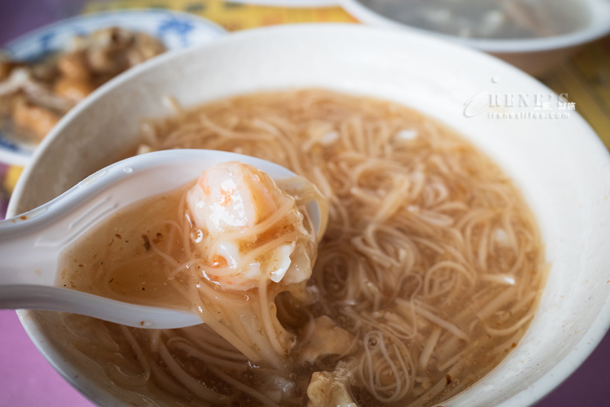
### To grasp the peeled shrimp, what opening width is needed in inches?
1.0 inches

